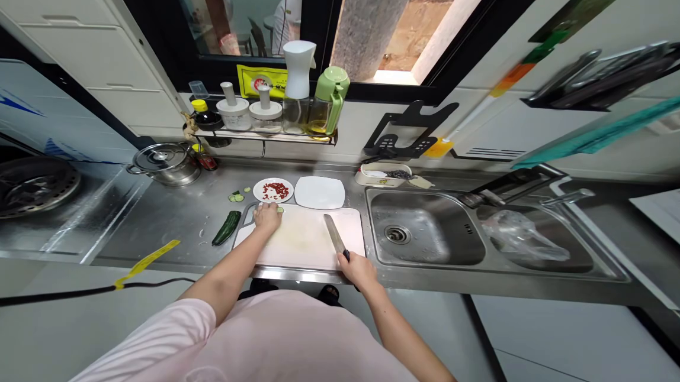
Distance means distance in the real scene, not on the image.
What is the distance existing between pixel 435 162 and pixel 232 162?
790 mm

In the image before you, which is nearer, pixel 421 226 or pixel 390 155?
pixel 390 155

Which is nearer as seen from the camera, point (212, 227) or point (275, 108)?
point (275, 108)

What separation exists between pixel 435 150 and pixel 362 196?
0.966 feet

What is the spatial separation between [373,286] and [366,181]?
0.465 meters

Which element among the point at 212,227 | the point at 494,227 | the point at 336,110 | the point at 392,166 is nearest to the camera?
the point at 336,110

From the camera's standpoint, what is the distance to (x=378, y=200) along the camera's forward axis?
0.848m

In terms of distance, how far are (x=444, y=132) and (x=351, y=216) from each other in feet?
1.395

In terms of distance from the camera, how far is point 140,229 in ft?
1.525

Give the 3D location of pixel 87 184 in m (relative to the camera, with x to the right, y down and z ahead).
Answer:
(-0.915, -0.036, 0.481)

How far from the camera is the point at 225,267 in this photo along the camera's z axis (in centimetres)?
30.6

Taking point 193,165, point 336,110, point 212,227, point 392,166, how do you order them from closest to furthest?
point 336,110, point 212,227, point 193,165, point 392,166

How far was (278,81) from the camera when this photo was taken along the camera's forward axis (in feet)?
1.453

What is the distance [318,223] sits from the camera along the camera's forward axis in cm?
61.2

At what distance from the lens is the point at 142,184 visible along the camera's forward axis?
55.6 cm

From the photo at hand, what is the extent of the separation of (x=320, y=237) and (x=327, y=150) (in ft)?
1.402

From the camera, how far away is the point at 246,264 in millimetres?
354

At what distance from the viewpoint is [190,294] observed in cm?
23.2

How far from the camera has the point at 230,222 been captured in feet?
1.704

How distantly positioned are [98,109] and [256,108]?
46.9cm

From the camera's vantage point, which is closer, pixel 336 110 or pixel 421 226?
pixel 336 110

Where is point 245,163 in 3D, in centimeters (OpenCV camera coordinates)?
(-38.9, -15.4, 72.0)

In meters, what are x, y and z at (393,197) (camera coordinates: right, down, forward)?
(0.214, 0.038, 0.878)
